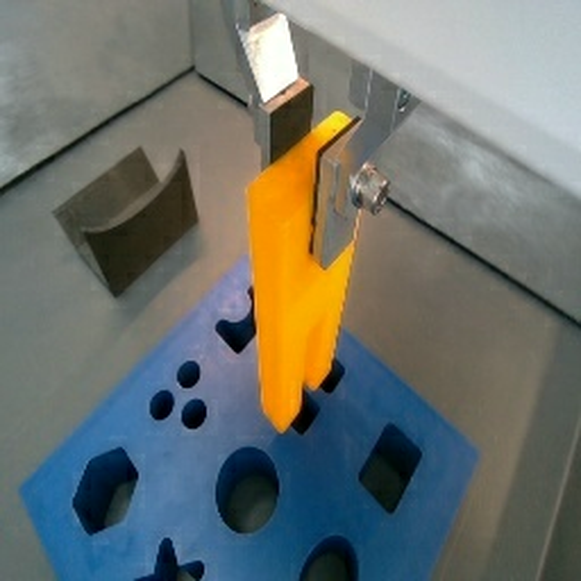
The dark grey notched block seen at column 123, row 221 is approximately 14.1cm in width.
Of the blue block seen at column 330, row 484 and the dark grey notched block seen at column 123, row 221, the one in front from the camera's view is the blue block.
